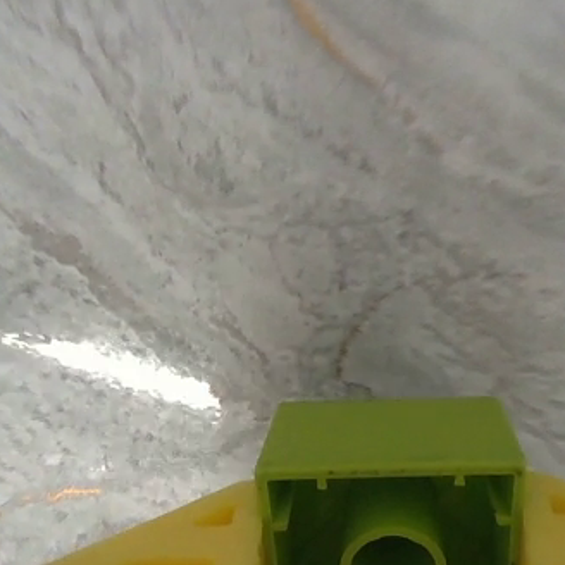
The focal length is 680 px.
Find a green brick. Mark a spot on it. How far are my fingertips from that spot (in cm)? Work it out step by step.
Where the fingertips would meet: pixel (390, 513), depth ≈ 9.3 cm
Green brick: pixel (390, 498), depth ≈ 8.6 cm
Ahead = object depth − fingertip depth = 8.6 − 9.3 = -0.7 cm
Right of the fingertips ≈ 0.0 cm
Down from the fingertips ≈ -0.5 cm
Distance = √(ahead² + right² + down²) = √((-0.7)² + 0.0² + (-0.5)²) = 0.9 cm
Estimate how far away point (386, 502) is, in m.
0.085
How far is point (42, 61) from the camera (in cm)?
10.8
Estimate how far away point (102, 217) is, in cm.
11.3
